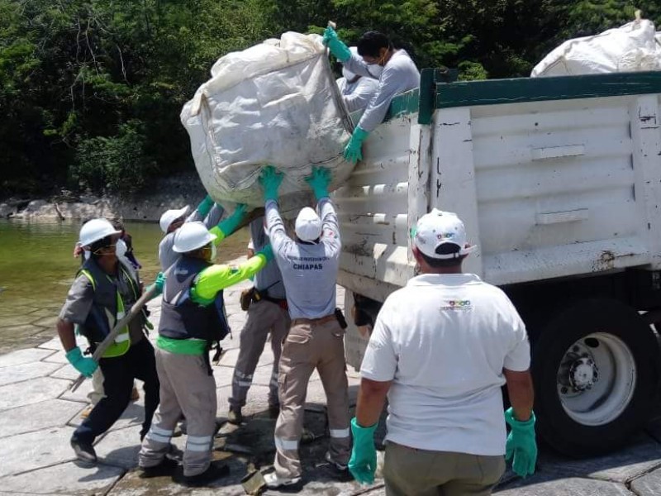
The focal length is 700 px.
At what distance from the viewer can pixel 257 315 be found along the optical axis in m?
5.10

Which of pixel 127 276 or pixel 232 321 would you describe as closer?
pixel 127 276

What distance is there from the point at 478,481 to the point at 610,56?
3.38 meters

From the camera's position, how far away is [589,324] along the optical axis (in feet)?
13.4

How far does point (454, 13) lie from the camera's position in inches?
904

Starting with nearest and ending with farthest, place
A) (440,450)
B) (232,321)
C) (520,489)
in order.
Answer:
(440,450)
(520,489)
(232,321)

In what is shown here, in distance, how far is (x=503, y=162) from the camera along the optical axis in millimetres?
3902

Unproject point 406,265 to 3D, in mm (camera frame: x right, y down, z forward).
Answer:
(431, 100, 3945)

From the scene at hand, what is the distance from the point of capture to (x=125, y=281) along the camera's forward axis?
4.89 meters

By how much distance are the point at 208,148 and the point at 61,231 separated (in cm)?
1762

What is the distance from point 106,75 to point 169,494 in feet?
83.5

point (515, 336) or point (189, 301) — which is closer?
point (515, 336)

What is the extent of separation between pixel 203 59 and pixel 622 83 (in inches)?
891

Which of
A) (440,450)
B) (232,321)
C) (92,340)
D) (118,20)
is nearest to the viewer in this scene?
(440,450)

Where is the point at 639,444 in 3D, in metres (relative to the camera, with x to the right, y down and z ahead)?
(1.93, 1.23, 4.37)

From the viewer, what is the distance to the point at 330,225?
4.28 m

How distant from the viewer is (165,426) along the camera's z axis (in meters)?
4.36

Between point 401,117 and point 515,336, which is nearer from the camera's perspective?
point 515,336

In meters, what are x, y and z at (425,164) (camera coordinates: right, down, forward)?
(0.51, -0.45, 3.76)

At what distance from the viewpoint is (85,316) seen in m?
4.45

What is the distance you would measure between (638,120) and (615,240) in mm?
713

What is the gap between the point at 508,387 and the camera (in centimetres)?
267

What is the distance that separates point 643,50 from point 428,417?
3360 mm
